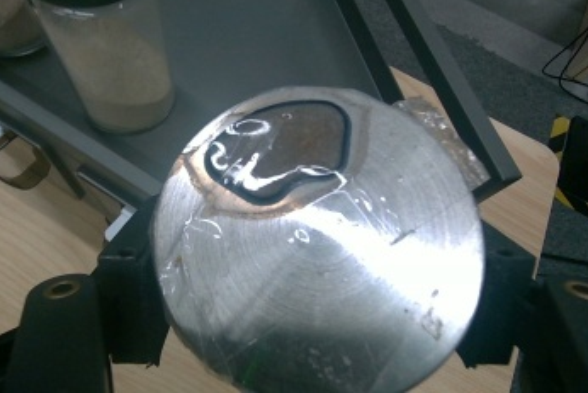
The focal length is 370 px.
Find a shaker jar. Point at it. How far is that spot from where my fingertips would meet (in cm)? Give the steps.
Where the fingertips would meet: pixel (293, 210), depth: about 11.2 cm
Shaker jar: pixel (318, 247), depth: about 6.8 cm
Ahead = object depth - fingertip depth = 6.8 - 11.2 = -4.4 cm
Right of the fingertips: about 0.1 cm
Down from the fingertips: about 0.4 cm
Straight-line distance = sqrt(ahead^2 + right^2 + down^2) = sqrt((-4.4)^2 + 0.1^2 + 0.4^2) = 4.4 cm
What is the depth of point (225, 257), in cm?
6.8
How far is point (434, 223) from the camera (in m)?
0.07
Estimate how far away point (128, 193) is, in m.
0.21
